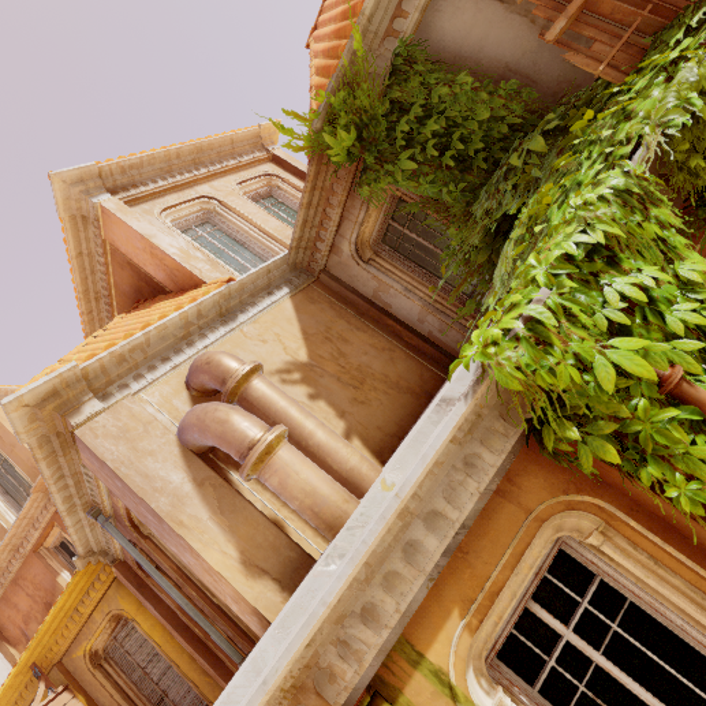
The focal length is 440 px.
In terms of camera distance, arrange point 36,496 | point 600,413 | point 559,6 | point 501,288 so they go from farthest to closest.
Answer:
point 36,496, point 559,6, point 501,288, point 600,413

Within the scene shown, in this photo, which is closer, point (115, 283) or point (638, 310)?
point (638, 310)

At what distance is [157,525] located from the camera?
5095mm

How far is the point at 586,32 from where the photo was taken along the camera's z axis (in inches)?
181

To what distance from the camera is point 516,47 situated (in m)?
5.85

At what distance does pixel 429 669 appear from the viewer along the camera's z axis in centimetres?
294

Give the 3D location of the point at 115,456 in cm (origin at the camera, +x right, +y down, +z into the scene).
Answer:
(-287, 125, 509)

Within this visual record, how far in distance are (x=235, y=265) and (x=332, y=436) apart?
516 cm

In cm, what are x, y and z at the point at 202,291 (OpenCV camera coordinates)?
(-244, -99, 688)

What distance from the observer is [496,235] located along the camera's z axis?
6192 mm

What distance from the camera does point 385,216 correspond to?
7827 millimetres

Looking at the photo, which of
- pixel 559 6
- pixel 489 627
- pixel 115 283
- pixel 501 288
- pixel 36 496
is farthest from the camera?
pixel 36 496

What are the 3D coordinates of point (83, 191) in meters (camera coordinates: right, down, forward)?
(-5.17, -3.09, 8.02)

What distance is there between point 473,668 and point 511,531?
0.94 metres

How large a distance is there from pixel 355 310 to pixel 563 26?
5.17 metres

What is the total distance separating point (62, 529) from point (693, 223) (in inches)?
619

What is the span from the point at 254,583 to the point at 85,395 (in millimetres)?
3196

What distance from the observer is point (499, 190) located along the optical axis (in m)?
5.40

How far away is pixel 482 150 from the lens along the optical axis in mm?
6054

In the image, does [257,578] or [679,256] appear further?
[257,578]

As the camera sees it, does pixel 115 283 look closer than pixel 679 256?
No

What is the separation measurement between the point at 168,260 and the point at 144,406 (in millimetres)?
3115

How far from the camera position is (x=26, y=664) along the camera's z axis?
941cm
